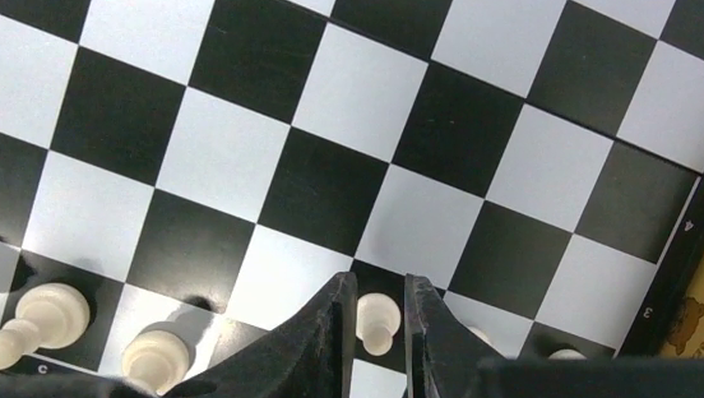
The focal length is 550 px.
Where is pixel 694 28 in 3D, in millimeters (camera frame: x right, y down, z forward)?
(105, -53, 162)

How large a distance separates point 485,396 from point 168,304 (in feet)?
0.520

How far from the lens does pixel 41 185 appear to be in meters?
0.172

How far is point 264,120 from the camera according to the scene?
0.550 feet

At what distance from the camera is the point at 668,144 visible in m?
0.168

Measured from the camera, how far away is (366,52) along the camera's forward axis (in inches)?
6.47

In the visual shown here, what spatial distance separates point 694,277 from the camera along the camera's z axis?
17.9cm

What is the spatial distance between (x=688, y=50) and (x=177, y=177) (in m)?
0.161

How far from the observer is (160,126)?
16.8 centimetres

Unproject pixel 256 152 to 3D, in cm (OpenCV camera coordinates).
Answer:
(-2.8, -1.4, 16.9)

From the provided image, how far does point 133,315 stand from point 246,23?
96mm

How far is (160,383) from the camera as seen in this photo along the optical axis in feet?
0.553

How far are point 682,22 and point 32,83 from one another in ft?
0.635

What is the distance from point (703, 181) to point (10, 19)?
0.702 ft

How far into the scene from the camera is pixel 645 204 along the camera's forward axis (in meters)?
0.171

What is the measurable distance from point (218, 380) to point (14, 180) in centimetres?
12.3

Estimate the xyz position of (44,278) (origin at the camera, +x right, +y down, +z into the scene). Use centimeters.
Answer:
(-9.3, 2.4, 17.6)

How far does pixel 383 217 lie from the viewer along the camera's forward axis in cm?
17.2
